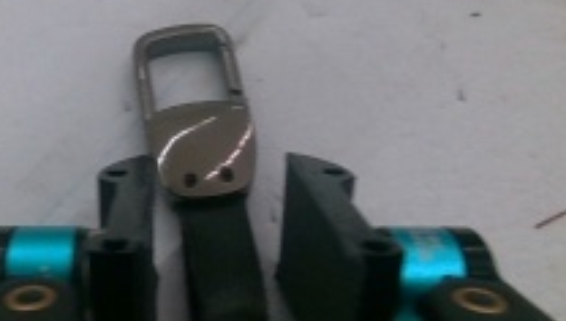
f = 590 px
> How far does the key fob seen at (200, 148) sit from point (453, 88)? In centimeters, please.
6.2 cm.
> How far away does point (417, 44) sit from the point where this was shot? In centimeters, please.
14.1 cm.
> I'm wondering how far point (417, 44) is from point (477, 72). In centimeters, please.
1.4 cm.
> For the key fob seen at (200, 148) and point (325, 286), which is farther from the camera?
The key fob seen at (200, 148).
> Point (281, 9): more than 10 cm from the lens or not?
Yes.
